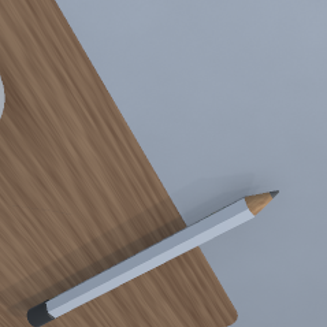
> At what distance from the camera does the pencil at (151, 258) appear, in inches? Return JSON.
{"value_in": 10.7}
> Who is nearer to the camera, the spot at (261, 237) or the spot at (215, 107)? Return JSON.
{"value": "spot at (215, 107)"}
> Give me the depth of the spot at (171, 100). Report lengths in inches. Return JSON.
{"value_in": 9.3}
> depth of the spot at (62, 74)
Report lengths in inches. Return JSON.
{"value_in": 9.1}
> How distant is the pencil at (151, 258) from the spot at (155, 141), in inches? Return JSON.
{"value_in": 2.3}
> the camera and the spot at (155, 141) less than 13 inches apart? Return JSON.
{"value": true}
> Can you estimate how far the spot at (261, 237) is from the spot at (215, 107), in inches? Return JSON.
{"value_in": 2.9}
